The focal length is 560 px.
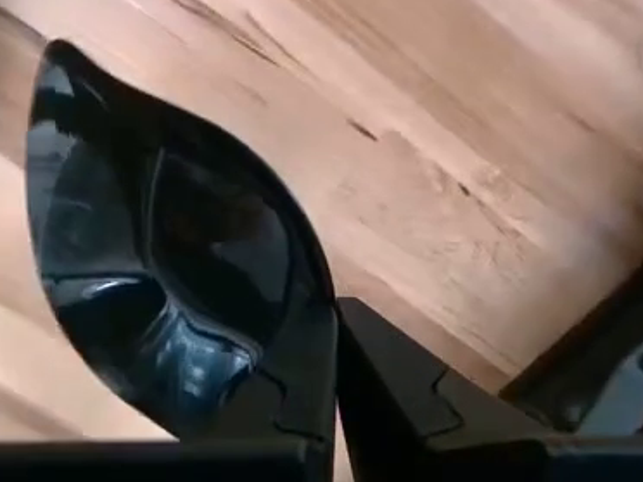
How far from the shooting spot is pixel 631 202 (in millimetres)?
196

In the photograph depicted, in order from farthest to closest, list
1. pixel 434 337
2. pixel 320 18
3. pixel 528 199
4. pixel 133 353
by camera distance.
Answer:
pixel 434 337, pixel 528 199, pixel 320 18, pixel 133 353

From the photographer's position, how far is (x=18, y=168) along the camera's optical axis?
0.183m

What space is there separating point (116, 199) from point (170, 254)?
19 millimetres

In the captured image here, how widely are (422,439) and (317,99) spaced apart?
0.447ft

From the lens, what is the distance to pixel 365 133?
7.20 inches

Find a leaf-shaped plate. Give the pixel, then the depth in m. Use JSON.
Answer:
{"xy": [156, 256], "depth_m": 0.128}

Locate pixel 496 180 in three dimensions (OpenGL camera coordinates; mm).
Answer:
(58, 20, -191)

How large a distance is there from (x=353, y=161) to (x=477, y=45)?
2.05 inches

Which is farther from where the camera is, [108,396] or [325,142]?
[108,396]

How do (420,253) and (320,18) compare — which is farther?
(420,253)

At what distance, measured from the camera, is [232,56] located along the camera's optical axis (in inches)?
6.75

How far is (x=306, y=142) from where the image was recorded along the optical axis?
7.21 inches

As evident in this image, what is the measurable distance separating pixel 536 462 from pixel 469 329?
182mm

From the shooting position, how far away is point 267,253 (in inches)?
4.72

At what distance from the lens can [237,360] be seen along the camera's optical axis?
124 millimetres

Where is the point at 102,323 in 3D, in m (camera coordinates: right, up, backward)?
(-0.054, -0.021, -0.135)

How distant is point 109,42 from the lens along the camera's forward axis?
0.552 ft
